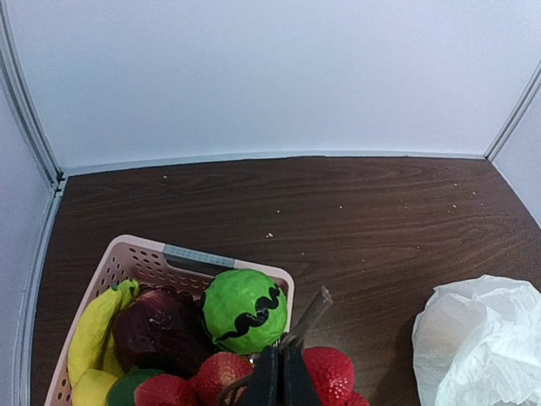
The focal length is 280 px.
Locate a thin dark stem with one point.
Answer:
(311, 309)

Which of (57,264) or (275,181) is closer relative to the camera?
(57,264)

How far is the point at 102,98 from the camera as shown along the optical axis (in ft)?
1.257

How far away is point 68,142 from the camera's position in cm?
41.9

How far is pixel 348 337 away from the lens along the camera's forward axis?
33.5 centimetres

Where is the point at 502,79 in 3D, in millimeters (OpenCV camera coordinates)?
(579, -341, 519)

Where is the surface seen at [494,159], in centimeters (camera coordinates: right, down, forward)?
(70.9, -17.1, 73.5)

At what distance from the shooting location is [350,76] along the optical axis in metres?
0.467

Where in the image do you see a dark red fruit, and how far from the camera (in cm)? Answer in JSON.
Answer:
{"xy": [156, 326], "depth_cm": 19.7}

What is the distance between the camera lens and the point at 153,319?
0.198 m

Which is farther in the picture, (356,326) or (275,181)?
(275,181)

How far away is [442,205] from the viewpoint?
528 mm

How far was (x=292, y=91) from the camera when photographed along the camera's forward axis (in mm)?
468

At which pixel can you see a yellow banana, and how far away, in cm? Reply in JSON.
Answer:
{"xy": [93, 326], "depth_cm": 19.4}

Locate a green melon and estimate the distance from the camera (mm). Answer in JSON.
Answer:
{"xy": [243, 309], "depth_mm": 212}

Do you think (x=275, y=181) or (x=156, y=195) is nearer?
(x=156, y=195)

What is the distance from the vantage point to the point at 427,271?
416 millimetres

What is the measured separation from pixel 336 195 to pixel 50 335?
502 millimetres

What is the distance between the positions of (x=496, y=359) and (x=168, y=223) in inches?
17.56

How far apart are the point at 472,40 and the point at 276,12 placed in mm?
426

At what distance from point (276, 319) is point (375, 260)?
0.809 ft
